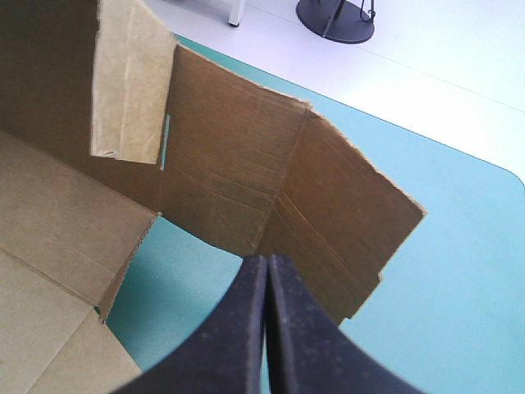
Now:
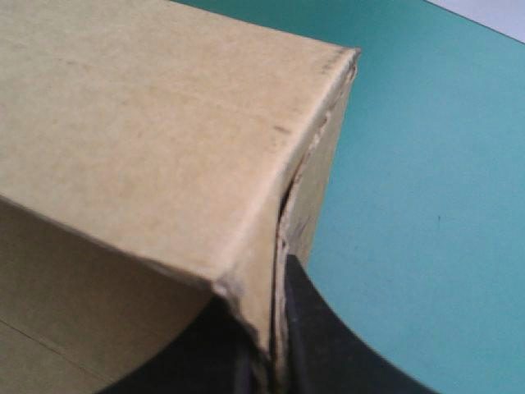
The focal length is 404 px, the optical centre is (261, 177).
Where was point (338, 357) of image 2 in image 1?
on the gripper
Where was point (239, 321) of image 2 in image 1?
on the gripper
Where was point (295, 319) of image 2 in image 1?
on the gripper
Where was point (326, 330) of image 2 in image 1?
on the gripper
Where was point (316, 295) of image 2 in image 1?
on the gripper
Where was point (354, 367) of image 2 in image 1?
on the gripper
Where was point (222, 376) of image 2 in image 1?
on the gripper
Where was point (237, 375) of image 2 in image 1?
on the gripper
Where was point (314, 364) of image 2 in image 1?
on the gripper
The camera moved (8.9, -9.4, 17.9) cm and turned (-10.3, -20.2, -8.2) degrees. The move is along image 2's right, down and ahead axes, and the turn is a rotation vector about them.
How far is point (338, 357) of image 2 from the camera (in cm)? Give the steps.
Same point in image 1: it moves with the camera, so can't triangulate
Depth by eye ≈ 7.0 cm
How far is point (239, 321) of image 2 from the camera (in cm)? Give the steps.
Same point in image 1: it moves with the camera, so can't triangulate
Depth by eye ≈ 7.7 cm
